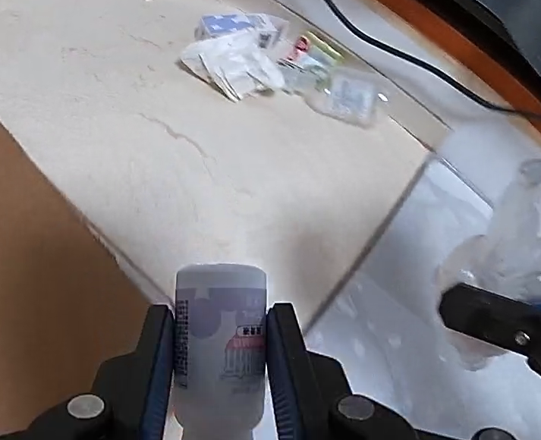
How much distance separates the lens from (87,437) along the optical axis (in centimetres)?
6.9

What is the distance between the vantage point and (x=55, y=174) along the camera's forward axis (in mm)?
378

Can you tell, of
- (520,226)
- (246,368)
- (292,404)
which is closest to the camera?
(292,404)

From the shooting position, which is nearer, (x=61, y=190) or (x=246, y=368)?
(x=246, y=368)

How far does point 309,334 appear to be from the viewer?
1.253 ft

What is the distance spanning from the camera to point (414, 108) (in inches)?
20.32

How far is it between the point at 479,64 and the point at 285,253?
10.86 inches

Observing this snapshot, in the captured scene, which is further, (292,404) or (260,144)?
(260,144)

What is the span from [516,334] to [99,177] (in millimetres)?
348

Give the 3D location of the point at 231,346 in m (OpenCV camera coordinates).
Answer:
(-0.009, 0.033, 0.117)

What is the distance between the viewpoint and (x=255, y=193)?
1.415 ft

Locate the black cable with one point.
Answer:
(375,42)

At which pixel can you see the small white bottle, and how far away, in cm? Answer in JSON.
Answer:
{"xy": [220, 356], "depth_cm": 11.7}

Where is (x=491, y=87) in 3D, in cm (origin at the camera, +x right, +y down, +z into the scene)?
(23.3, -13.3, 43.5)

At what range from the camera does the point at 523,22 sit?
0.339 m

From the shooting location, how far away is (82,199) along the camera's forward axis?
37.5 cm

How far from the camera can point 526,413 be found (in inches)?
15.99

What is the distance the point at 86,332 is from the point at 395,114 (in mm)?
416

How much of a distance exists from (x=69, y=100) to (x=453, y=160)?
0.433 m
